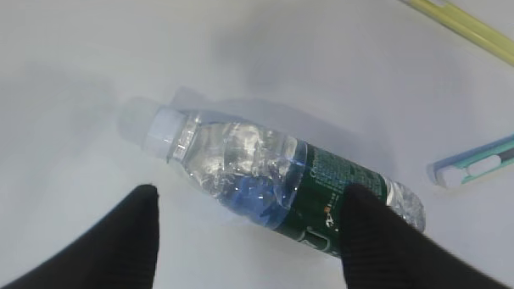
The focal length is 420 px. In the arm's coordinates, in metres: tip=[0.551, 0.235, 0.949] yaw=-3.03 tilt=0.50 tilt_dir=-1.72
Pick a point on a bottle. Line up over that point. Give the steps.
Bottle: at (277, 180)
Where the gripper would land: (217, 181)
Error right in the image ≈ 0.035 m
Error up in the image ≈ 0.001 m
Image right, in the arm's axes = (cos(yaw), sin(yaw)) = (cos(-3.03), sin(-3.03)) = (-0.994, -0.111)
Image up, in the arm's axes = (-sin(yaw), cos(yaw)) = (0.111, -0.994)
Move = error right × image right + error up × image up = 0.035 × (-0.994, -0.111) + 0.001 × (0.111, -0.994) = (-0.035, -0.005) m
New position = tip + move = (0.551, 0.235) + (-0.035, -0.005) = (0.516, 0.230) m
Distance to move = √((-0.035)² + (-0.005)²) = 0.035 m
Lined up before the move (within 0.02 m)? 0.035 ≥ 0.02, so no
